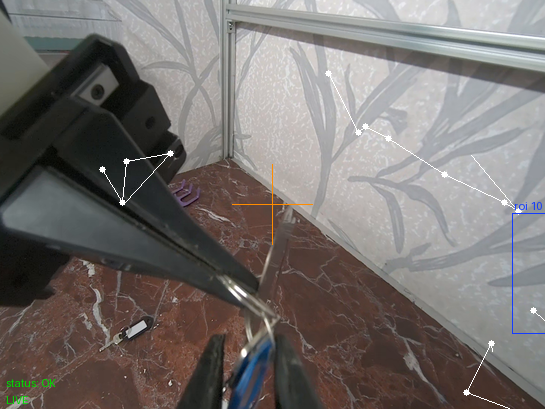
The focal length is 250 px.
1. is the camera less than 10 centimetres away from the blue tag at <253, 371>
Yes.
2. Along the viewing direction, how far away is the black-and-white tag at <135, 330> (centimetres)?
The depth is 38.6 centimetres.
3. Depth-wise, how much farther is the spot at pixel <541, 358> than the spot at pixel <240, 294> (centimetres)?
The spot at pixel <541, 358> is farther by 34.4 centimetres.
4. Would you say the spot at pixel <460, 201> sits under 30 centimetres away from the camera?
No.
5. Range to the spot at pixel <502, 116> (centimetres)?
37.3 centimetres or so.
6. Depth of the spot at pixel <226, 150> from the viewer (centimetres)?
The spot at pixel <226, 150> sits about 87.4 centimetres away.
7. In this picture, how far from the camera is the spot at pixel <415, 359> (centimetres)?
Around 42.6 centimetres.
